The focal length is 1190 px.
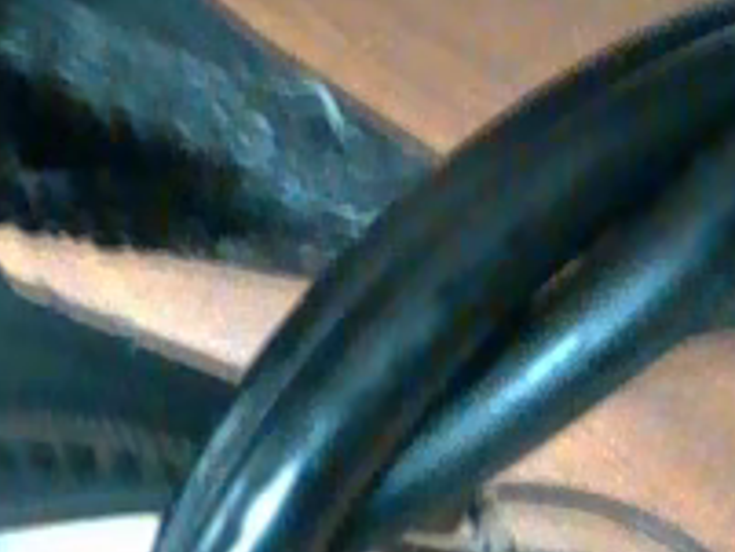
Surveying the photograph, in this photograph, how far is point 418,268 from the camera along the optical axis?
0.071 m

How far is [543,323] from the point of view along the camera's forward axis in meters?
0.071

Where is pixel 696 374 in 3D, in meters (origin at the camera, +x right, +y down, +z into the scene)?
(0.112, 0.034, 0.446)

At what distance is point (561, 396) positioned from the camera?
71 millimetres

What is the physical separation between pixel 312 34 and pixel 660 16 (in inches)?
7.75

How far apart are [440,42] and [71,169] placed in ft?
1.572

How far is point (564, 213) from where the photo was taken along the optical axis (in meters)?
0.071

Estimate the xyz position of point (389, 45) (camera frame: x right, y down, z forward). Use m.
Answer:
(0.009, -0.119, 0.620)

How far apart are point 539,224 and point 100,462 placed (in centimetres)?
5.1

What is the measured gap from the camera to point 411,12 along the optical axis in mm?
626

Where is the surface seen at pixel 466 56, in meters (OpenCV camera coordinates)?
(0.045, -0.107, 0.589)

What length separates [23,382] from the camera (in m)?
0.092

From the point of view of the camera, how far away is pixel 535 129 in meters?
0.072

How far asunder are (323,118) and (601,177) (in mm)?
45

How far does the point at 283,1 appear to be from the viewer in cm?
68.7

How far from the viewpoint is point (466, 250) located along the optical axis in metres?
0.070
